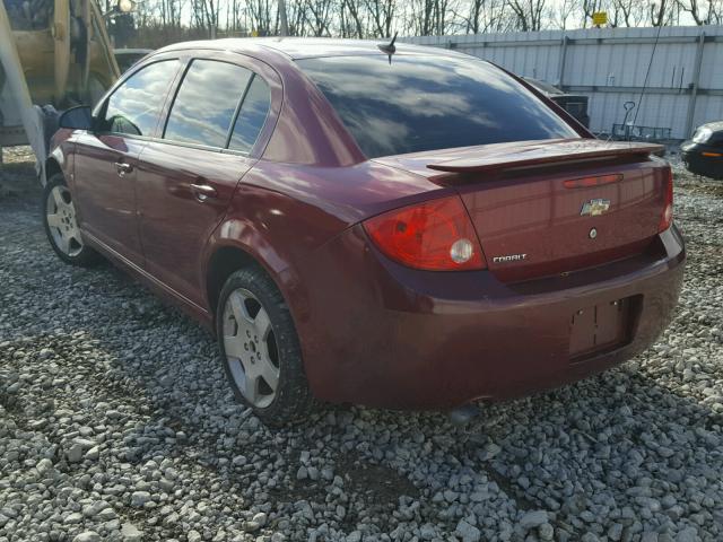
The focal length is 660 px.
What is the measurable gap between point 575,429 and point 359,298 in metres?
1.27

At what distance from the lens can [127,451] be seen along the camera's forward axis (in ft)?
8.91

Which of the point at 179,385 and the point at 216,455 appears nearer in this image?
the point at 216,455

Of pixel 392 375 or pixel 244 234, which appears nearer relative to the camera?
pixel 392 375

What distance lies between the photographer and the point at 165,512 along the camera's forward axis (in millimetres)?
2385

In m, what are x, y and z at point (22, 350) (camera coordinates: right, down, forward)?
(-1.87, 0.44, 3.65)

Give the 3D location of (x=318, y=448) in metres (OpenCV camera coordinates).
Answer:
(-0.18, 0.74, 2.75)

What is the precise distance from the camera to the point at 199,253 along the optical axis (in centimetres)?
309

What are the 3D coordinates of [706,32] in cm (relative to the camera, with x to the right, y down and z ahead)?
(775, -537, 1489)

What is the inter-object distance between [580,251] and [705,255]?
12.7 feet

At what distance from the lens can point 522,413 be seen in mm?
2994

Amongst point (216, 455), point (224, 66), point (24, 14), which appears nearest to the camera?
point (216, 455)

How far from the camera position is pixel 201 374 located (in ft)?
11.1

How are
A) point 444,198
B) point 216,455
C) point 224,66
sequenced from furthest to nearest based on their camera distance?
point 224,66 → point 216,455 → point 444,198

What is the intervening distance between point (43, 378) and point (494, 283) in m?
2.37

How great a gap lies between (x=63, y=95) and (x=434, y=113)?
6.70 metres

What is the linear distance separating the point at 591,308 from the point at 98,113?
343cm

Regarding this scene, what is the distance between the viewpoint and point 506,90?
10.7 feet

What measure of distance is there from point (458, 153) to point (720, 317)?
2580 millimetres

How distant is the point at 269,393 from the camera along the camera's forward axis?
294 centimetres

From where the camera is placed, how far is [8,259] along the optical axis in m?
5.41

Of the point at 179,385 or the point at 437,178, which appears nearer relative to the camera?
the point at 437,178

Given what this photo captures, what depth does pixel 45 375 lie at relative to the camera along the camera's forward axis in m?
3.36
